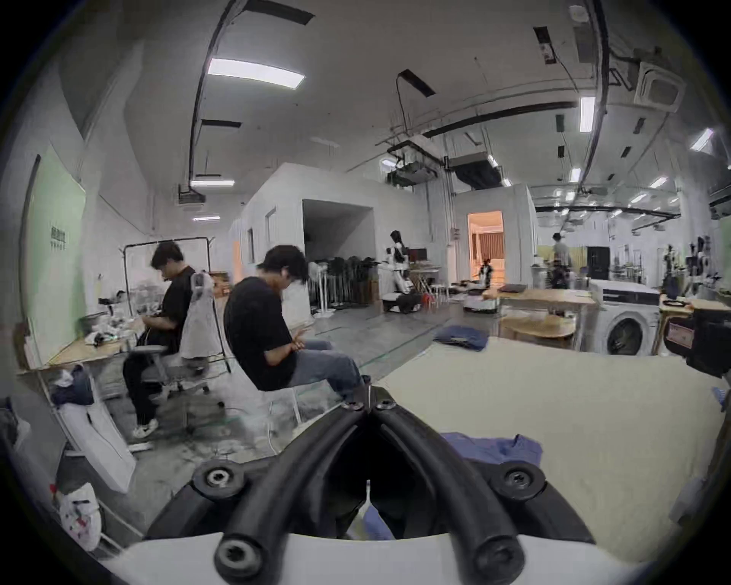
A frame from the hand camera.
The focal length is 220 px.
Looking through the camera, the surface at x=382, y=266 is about 4.16 m away.
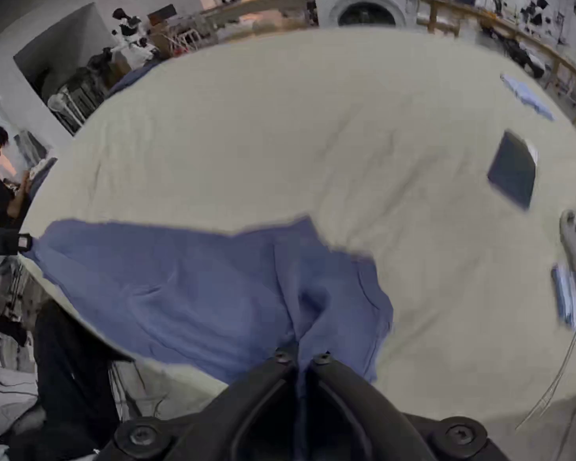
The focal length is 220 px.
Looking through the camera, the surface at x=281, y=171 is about 0.29 m away.
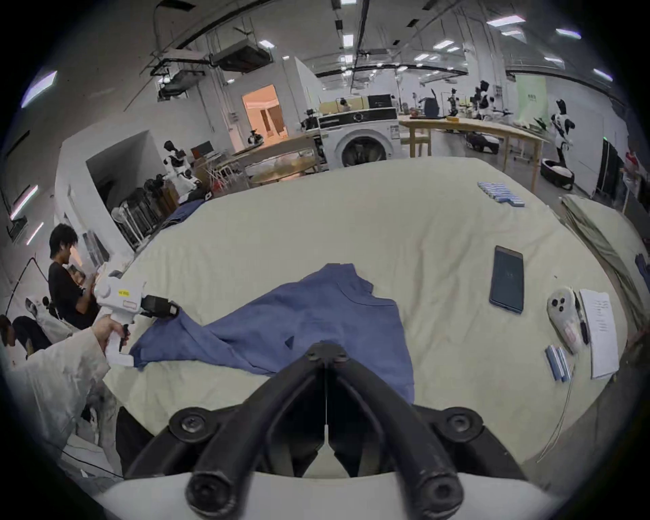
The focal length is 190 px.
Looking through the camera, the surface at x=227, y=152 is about 4.85 m away.
